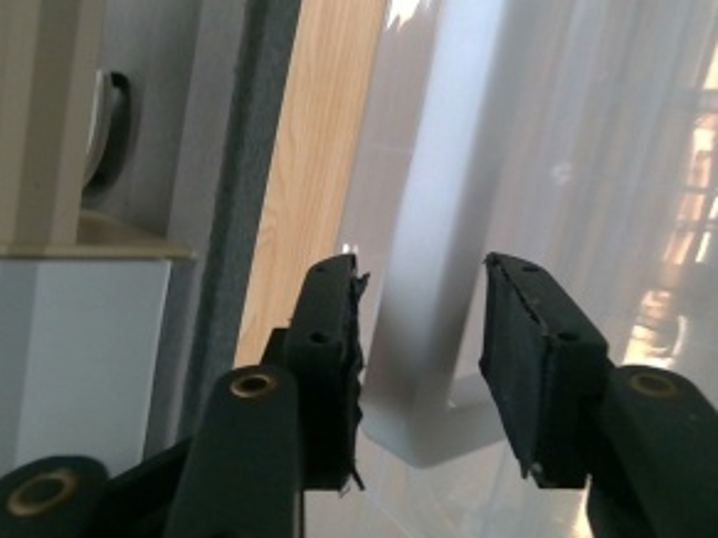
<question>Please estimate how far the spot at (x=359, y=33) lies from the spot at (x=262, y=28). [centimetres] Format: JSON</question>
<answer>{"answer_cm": 106.7}</answer>
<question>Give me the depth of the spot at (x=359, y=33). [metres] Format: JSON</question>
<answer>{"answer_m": 0.418}</answer>
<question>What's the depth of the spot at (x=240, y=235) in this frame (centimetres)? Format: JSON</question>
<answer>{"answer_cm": 142.3}</answer>
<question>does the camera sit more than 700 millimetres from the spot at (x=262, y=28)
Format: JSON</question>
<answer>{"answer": true}</answer>
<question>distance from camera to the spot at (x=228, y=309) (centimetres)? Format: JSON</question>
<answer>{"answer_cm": 145.1}</answer>
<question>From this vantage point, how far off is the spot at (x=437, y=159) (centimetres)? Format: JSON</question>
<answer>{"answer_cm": 11.9}</answer>
